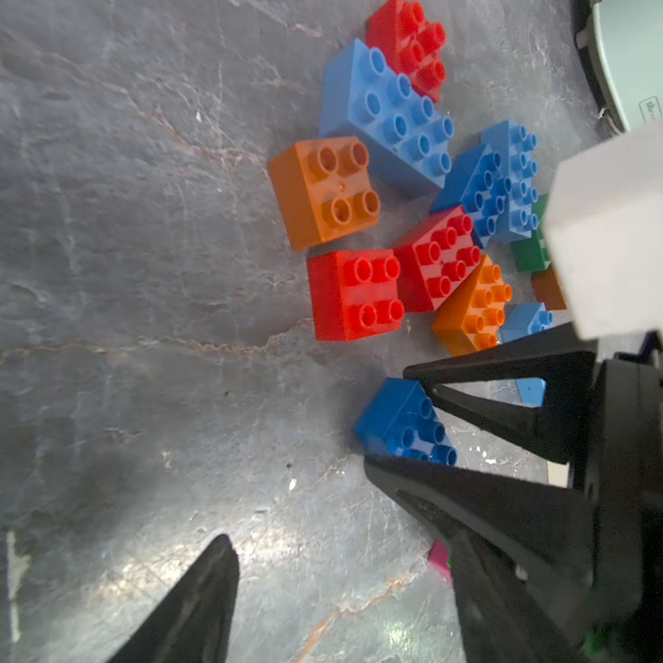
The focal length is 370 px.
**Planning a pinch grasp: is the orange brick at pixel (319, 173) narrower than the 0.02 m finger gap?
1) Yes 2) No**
2) No

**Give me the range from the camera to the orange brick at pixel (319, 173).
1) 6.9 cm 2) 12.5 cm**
2) 12.5 cm

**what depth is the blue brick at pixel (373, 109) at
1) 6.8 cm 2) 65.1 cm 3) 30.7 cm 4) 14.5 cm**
4) 14.5 cm

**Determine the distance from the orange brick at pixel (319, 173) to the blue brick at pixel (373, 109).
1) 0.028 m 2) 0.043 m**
2) 0.043 m

